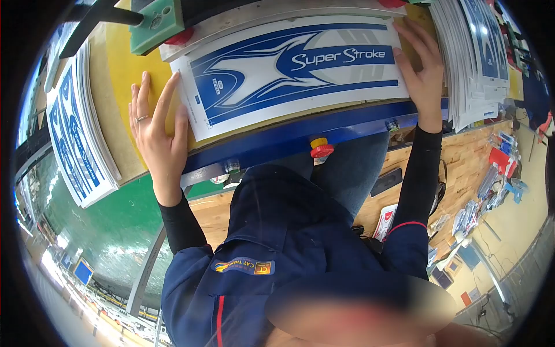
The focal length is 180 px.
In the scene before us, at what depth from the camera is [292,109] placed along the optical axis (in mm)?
209

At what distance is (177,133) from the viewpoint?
187 mm

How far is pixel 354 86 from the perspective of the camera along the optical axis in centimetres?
19.9

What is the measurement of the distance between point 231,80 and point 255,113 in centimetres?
5.3

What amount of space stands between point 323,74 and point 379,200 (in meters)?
0.640

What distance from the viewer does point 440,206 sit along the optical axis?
2.586 feet

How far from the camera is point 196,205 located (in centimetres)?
58.8

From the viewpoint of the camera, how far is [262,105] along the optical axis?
0.203m

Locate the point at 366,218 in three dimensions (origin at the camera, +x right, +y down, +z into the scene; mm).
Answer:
(349, 192, 728)

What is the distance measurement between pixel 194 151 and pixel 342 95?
0.218 metres

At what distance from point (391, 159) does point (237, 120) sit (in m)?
0.586

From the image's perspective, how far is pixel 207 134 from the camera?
209mm

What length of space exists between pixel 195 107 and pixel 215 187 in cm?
135.8

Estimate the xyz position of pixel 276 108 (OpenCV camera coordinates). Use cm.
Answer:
(-1.4, -8.2, 20.6)

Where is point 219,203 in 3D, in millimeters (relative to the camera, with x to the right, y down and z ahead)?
(-247, 97, 596)

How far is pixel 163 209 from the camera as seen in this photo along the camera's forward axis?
23.7 centimetres

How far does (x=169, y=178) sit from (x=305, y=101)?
8.26 inches

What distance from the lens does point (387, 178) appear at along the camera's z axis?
605 millimetres
